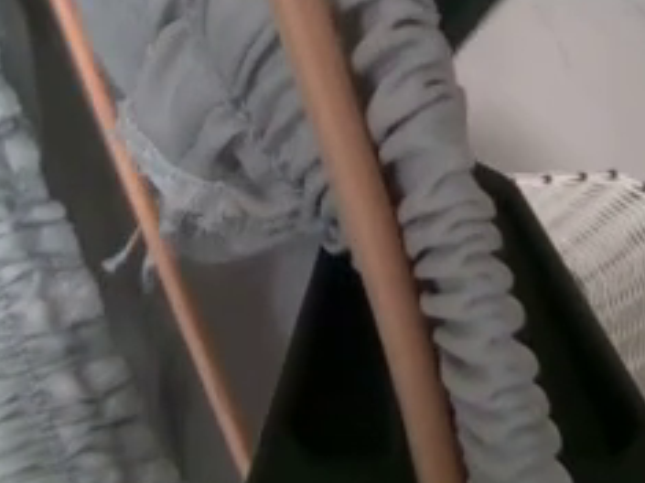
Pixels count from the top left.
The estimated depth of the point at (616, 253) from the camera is 83 centimeters.
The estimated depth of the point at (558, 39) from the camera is 131 centimeters.
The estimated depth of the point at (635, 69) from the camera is 134 centimeters.
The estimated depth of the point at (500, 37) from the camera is 129 centimeters.
